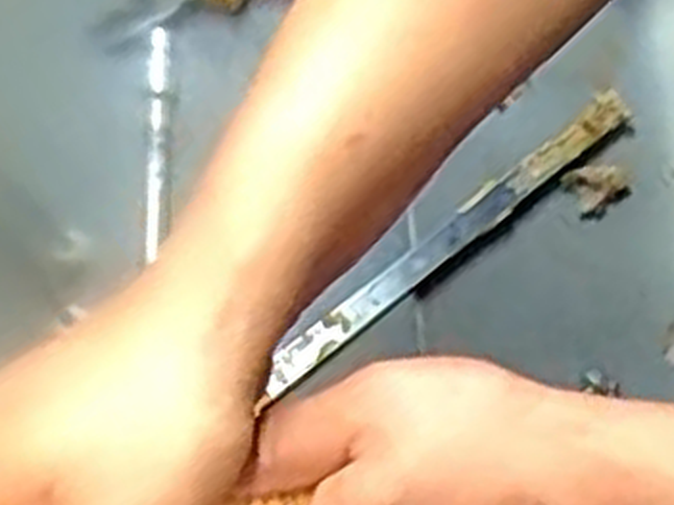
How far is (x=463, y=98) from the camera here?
0.388 metres

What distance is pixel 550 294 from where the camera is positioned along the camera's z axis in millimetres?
688

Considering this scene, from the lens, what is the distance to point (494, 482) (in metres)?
0.367

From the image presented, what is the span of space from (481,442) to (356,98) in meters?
0.109

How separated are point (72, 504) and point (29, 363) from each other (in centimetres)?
5.1

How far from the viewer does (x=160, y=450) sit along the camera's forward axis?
1.144 ft

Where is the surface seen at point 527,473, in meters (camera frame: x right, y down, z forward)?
(0.056, 0.065, 0.366)

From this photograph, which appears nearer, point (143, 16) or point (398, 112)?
point (398, 112)

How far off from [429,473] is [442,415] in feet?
0.058

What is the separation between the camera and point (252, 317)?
364 mm

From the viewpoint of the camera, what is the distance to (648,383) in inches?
26.84

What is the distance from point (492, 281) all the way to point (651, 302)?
0.300ft

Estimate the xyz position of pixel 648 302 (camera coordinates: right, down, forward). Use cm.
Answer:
(17.3, 2.8, 69.4)

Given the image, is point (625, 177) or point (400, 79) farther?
point (625, 177)

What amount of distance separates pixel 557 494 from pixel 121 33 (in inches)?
16.58

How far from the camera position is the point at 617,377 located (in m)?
0.683

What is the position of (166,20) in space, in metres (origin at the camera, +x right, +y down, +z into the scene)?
(-0.097, -0.132, 0.697)

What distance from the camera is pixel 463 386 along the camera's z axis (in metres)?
0.379

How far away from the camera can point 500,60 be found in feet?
1.275

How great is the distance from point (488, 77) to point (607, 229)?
331 millimetres

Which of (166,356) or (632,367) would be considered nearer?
(166,356)
